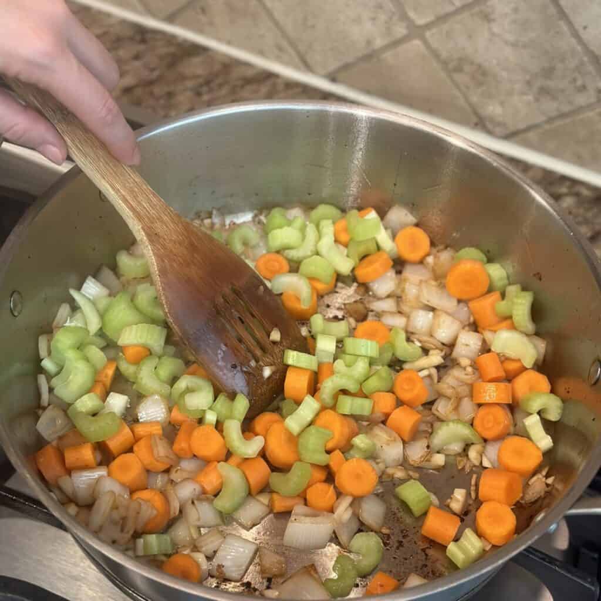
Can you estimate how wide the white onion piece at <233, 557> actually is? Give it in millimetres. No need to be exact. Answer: about 18 millimeters
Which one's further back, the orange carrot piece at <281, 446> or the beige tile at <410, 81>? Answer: the beige tile
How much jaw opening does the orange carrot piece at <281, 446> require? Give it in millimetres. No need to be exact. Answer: about 18 millimeters
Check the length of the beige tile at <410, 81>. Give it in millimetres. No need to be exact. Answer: about 83 millimeters
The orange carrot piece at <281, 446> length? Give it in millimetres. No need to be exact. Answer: about 25 millimeters
